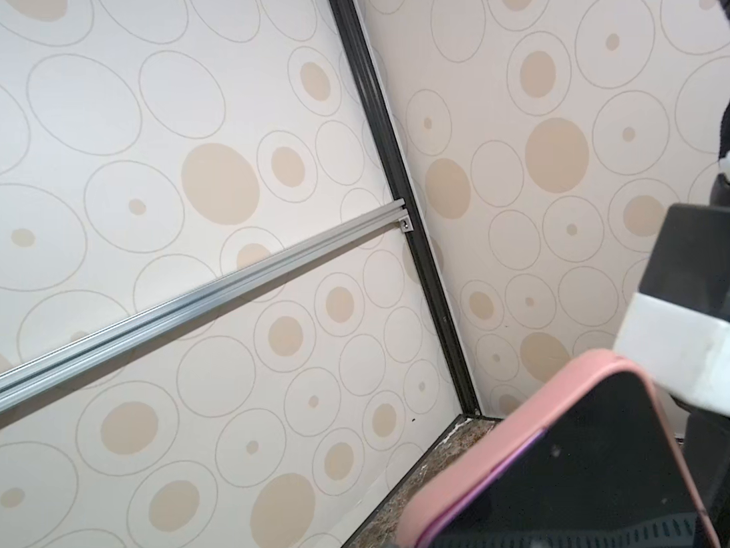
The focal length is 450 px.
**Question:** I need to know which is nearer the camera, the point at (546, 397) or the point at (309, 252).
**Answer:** The point at (546, 397) is closer.

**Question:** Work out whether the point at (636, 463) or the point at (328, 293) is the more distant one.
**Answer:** The point at (328, 293) is further away.

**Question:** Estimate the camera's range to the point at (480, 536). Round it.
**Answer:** 4 inches or so.

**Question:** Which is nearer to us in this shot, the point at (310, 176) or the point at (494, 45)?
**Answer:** Pretty sure it's the point at (494, 45).

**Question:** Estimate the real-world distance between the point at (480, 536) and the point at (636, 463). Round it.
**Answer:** approx 2 inches

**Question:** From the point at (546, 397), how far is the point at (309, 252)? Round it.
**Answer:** About 26 inches.

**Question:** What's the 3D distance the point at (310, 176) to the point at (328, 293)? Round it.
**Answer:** Roughly 7 inches.

